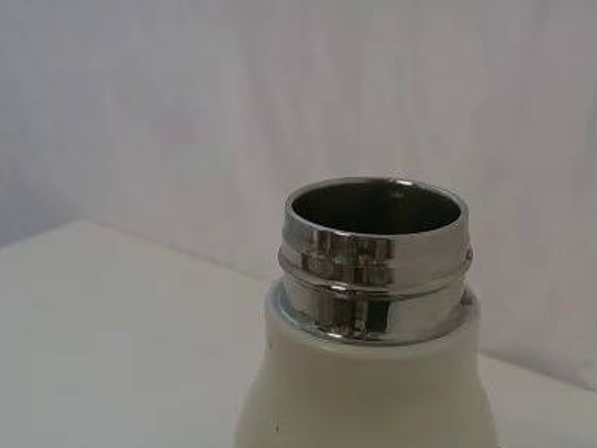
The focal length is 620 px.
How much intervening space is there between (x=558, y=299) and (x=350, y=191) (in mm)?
324

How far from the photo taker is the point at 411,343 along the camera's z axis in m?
0.12

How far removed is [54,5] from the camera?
2.081ft

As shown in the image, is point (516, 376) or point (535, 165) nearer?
point (535, 165)

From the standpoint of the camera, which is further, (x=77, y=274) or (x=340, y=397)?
(x=77, y=274)

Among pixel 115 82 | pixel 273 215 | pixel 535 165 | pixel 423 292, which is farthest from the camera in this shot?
pixel 115 82

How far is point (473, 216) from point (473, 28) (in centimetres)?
12.6

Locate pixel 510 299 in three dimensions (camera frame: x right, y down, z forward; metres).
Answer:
(0.155, 0.056, 0.440)

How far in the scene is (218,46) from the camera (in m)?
0.53

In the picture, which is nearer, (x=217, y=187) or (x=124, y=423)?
(x=124, y=423)

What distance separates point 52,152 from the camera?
28.55 inches

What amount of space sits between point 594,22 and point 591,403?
0.25m

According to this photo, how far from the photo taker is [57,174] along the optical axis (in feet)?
2.41

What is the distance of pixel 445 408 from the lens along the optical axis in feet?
0.41

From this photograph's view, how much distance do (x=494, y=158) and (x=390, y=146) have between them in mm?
79

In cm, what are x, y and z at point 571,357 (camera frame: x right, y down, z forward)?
(19.6, 9.6, 42.6)

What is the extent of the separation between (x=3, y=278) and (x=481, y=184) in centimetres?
46.9

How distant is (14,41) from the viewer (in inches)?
27.25

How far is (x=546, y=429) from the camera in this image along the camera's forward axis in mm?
390

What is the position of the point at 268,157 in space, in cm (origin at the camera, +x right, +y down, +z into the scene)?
(-2.4, -5.5, 53.3)

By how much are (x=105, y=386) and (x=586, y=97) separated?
1.237ft

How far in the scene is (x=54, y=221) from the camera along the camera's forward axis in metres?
0.78

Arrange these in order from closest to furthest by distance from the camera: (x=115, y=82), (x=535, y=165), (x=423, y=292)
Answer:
(x=423, y=292)
(x=535, y=165)
(x=115, y=82)
